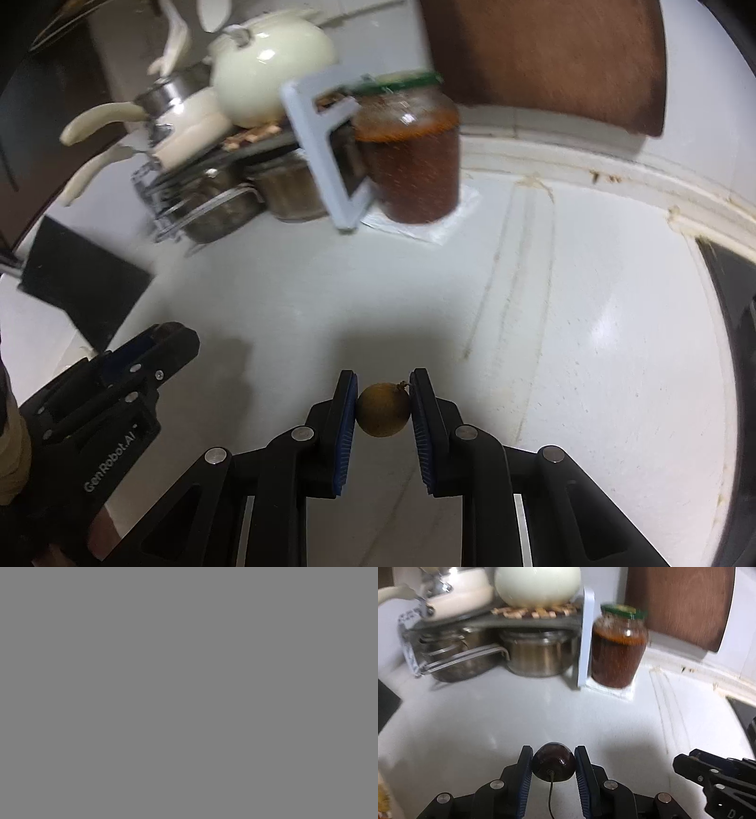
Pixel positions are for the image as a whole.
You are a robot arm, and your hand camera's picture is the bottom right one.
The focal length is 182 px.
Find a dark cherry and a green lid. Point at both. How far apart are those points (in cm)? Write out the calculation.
Dark cherry: pixel (554, 765), depth ~ 10.6 cm
Green lid: pixel (623, 611), depth ~ 23.7 cm
Difference in the image plane ~ 21.0 cm
Depth difference = 23.7 - 10.6 = 13.1 cm
Total distance = sqrt(difference in the image plane**2 + depth difference**2) = sqrt(21.0**2 + 13.1**2) = 24.8 cm
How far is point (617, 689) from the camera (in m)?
0.323
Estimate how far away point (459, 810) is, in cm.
6.0
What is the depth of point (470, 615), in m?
0.266
